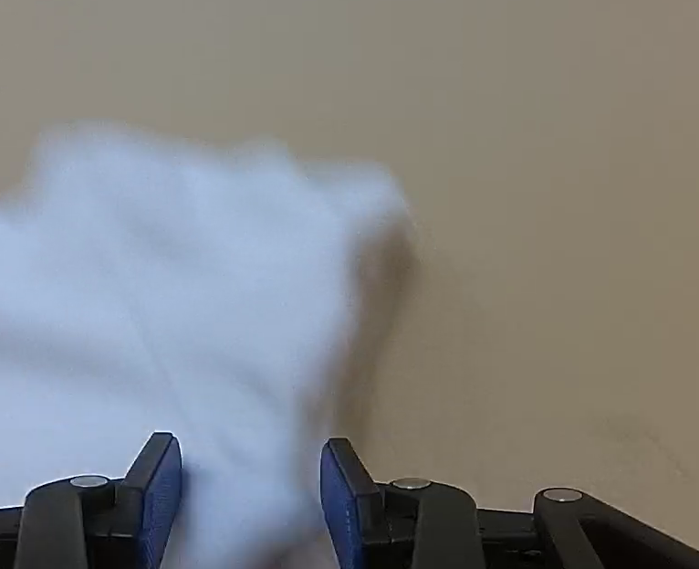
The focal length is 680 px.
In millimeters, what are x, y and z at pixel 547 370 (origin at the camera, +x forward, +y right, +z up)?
(230, 70, -29)

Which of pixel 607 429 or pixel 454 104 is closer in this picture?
pixel 607 429

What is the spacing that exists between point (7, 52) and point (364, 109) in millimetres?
438

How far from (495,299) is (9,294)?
176 mm

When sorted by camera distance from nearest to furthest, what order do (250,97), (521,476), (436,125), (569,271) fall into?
(521,476)
(569,271)
(436,125)
(250,97)

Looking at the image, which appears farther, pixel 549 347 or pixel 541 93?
pixel 541 93

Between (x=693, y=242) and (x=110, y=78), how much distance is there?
0.411 m

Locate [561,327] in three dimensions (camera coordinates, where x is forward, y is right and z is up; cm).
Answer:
(24.1, 7.8, -1.5)

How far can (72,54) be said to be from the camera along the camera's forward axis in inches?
20.97

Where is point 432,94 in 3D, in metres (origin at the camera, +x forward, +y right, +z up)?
(0.360, 0.047, 0.102)

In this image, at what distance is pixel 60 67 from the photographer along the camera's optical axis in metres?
0.518

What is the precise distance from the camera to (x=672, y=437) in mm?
202

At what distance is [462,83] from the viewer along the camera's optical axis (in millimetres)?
363

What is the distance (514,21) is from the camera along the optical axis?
0.403 m

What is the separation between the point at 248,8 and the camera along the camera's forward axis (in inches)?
19.74

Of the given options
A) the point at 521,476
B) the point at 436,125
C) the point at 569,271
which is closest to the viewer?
the point at 521,476

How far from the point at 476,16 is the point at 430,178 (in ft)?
0.555

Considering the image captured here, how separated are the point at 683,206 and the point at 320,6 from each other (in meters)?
0.313

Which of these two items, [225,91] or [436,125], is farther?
[225,91]

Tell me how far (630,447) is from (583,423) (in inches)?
0.72

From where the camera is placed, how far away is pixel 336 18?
1.492ft

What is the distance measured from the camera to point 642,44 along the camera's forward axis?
1.177ft

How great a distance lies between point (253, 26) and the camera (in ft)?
1.558
